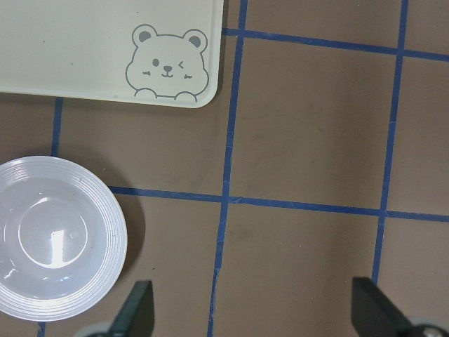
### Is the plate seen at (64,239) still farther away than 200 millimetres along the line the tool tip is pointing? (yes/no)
yes

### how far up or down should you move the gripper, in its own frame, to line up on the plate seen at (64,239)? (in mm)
down: 75

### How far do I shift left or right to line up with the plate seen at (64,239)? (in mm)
left: 241

